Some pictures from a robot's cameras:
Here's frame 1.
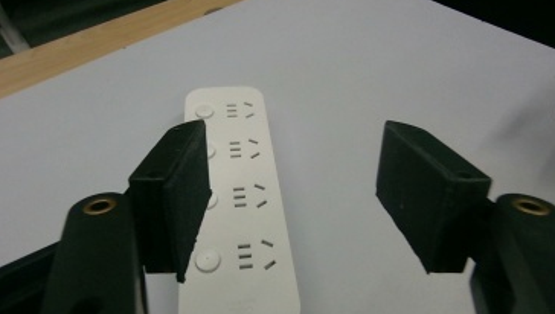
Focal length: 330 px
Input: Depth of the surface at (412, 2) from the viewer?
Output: Roughly 48.4 cm from the viewpoint.
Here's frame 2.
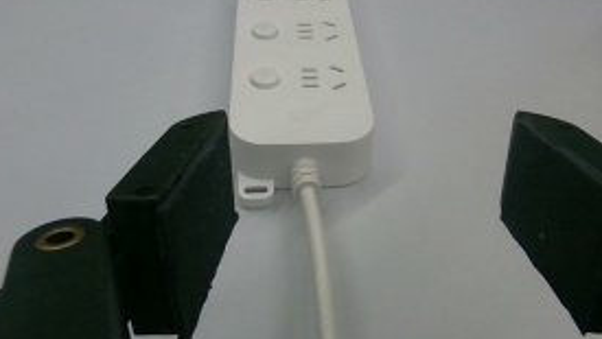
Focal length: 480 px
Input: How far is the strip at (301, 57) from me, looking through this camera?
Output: Around 25.3 cm.
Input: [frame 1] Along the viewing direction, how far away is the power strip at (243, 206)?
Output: Looks like 22.2 cm.
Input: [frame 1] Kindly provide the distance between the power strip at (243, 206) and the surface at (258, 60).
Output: Around 20.9 cm.
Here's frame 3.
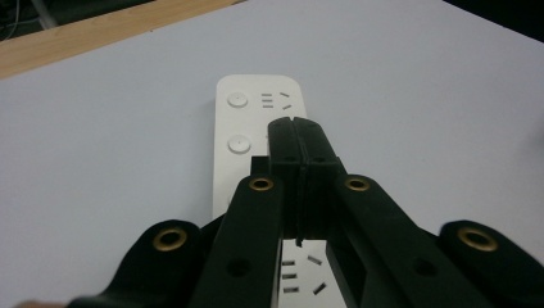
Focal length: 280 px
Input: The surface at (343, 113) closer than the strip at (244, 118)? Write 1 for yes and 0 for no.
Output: 0
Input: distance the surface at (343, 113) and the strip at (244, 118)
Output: roughly 10.4 cm
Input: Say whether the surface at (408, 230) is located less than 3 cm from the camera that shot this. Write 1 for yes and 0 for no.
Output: 0
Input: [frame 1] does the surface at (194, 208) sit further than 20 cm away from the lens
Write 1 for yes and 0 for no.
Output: 0
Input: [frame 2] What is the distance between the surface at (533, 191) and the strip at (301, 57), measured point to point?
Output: They're about 17.8 cm apart.
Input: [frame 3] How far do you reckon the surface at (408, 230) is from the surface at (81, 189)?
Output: ~20.7 cm
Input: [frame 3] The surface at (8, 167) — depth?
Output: Approximately 19.6 cm.
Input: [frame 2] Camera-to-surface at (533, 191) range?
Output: Depth: 9.4 cm.
